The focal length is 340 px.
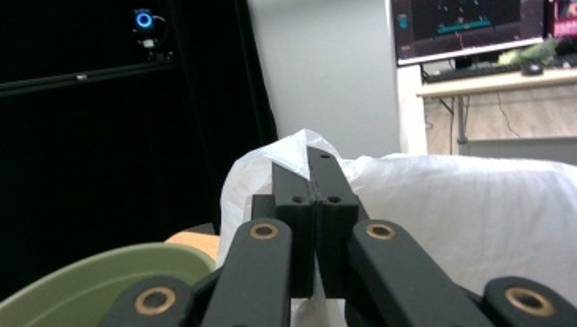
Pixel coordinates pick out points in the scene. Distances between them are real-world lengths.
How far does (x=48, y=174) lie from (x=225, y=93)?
0.825m

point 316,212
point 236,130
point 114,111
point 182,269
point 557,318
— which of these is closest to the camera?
point 557,318

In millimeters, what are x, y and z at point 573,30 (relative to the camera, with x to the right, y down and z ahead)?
(1154, -541, 1439)

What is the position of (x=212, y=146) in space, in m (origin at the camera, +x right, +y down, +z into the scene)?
(-0.392, -0.090, 1.752)

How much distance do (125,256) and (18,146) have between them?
1093mm

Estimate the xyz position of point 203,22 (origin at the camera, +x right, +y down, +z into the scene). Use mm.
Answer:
(-401, -661, 1575)

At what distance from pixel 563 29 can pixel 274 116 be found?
4.525 feet

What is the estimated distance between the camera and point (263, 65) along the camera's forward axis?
1970mm

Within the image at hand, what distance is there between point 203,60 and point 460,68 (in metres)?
1.250

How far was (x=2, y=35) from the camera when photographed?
3.449 ft

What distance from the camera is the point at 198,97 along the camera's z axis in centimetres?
166.3

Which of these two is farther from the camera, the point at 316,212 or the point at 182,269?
the point at 182,269

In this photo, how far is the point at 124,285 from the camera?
1.167 ft

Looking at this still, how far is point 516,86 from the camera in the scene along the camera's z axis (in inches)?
49.50

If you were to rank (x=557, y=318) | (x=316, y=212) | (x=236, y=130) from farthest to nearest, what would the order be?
(x=236, y=130)
(x=316, y=212)
(x=557, y=318)

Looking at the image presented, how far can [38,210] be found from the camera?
3.901ft

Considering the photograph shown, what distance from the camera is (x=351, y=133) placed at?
1.891 meters

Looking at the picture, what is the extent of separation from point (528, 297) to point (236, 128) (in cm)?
169.9

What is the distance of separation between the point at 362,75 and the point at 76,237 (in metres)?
1.493

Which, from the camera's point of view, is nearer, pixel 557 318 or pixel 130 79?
pixel 557 318

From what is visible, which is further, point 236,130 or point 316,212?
point 236,130

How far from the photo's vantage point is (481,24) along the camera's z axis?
154.3 cm

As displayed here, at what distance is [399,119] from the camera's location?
1.771 metres
